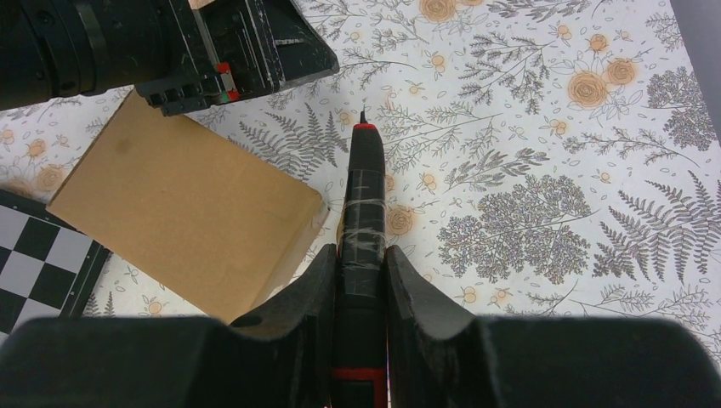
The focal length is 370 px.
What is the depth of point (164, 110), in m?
0.234
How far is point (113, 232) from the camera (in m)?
0.273
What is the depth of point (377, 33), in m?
0.399
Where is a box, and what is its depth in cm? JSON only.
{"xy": [208, 218], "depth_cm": 27.2}
